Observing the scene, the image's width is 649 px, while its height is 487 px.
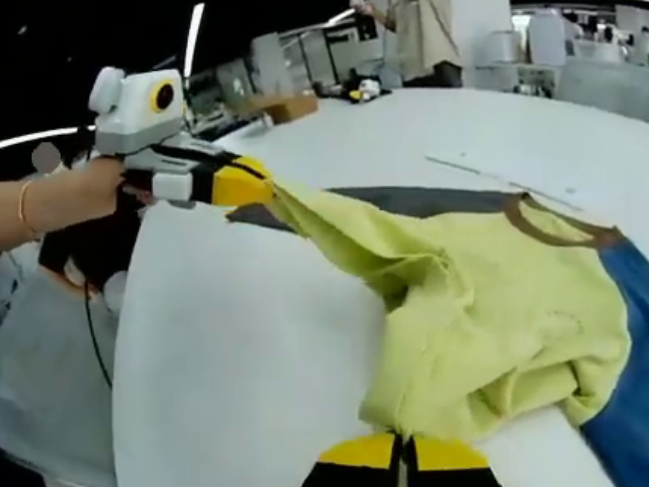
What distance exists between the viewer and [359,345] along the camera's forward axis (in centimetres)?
23.9

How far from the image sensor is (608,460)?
93 mm

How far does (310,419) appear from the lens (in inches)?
7.84

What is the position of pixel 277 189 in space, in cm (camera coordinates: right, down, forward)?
(-3.6, -4.0, 23.7)

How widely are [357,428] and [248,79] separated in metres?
6.101

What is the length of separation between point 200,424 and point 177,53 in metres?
5.975

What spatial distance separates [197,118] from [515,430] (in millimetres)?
6080

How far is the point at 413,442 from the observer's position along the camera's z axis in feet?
0.289

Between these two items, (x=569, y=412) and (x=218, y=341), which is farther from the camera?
(x=218, y=341)

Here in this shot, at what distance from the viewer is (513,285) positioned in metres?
0.226

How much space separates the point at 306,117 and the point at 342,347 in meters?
1.251

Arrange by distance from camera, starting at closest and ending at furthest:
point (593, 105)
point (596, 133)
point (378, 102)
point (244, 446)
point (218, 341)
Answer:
point (244, 446) → point (218, 341) → point (596, 133) → point (593, 105) → point (378, 102)

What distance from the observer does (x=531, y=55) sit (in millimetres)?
1841

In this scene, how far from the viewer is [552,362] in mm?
151

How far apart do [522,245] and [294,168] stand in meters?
0.534

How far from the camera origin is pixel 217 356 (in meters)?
0.287

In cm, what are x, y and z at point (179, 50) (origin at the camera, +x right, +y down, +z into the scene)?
(-266.8, -331.6, 440.4)

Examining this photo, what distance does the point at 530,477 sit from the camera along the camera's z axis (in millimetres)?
113

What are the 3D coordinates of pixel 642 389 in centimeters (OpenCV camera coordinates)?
(19.8, 8.9, 11.2)

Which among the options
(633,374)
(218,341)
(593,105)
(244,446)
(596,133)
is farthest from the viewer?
(593,105)

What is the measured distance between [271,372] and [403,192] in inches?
11.61

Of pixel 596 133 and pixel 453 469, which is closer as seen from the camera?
pixel 453 469

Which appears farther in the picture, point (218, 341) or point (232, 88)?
point (232, 88)
